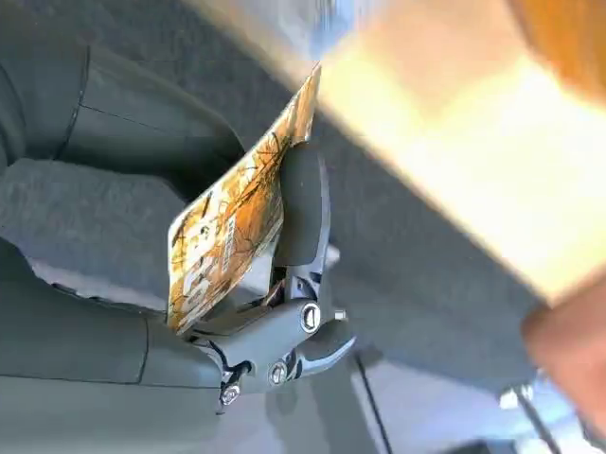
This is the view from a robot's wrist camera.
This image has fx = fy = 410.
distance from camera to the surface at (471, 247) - 178.2 centimeters
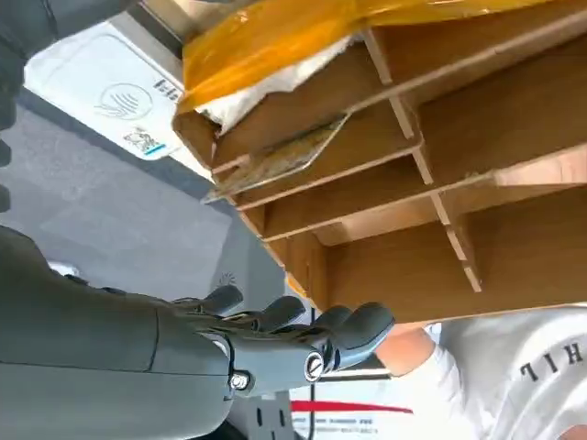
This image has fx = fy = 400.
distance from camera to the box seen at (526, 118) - 17.5 centimeters
